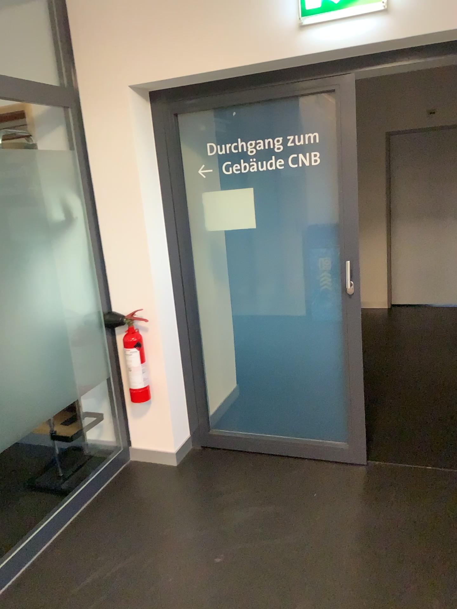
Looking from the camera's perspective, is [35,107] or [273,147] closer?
[273,147]

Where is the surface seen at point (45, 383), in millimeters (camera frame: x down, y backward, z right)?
(392, -2344, -839)

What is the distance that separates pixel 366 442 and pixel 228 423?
0.96m

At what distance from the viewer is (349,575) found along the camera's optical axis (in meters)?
2.01

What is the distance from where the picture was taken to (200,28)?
2.30m

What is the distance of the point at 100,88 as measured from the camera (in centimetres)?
253

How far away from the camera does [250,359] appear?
2898 millimetres

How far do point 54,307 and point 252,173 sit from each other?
120cm

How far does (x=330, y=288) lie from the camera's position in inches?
103

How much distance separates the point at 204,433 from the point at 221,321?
79 centimetres

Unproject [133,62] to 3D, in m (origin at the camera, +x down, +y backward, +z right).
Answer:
(-1.13, -2.43, -0.45)

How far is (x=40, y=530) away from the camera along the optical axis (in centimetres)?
237

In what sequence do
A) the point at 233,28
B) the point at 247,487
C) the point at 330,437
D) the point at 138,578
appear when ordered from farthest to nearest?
the point at 330,437 > the point at 247,487 > the point at 233,28 > the point at 138,578

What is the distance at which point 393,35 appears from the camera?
204 centimetres

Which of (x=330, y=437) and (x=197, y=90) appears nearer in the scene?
(x=197, y=90)

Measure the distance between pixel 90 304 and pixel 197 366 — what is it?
0.71 metres

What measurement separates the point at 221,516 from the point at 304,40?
2181 millimetres

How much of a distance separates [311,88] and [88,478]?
2.29 meters

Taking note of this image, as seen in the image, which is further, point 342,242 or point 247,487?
point 247,487

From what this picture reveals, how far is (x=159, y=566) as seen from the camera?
2.15 meters

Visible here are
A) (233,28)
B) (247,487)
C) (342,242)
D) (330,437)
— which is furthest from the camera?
(330,437)

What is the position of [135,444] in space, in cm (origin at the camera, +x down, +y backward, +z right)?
(86, -299, -54)

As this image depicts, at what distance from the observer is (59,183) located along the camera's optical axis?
106 inches
